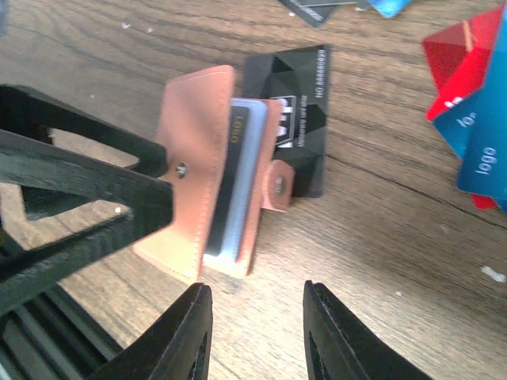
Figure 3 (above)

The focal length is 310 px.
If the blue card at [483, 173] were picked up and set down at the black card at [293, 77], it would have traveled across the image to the left.
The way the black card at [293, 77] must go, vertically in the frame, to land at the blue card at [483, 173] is down.
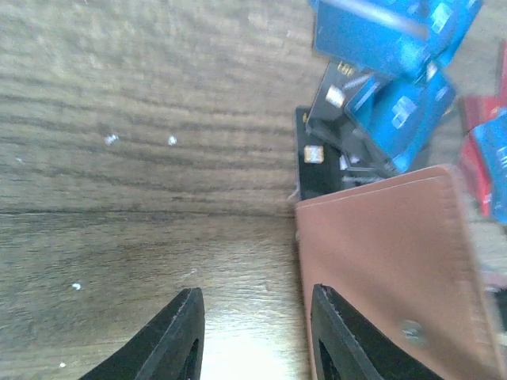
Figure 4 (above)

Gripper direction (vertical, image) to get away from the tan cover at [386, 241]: down.
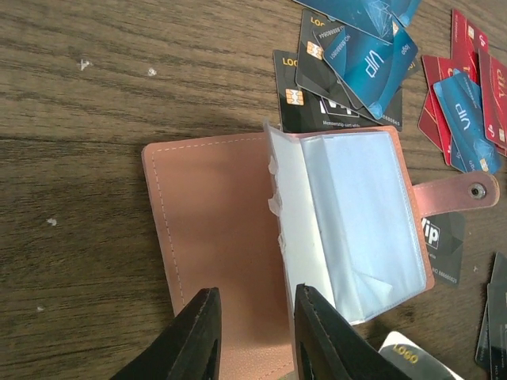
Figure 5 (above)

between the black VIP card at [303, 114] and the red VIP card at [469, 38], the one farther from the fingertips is the red VIP card.
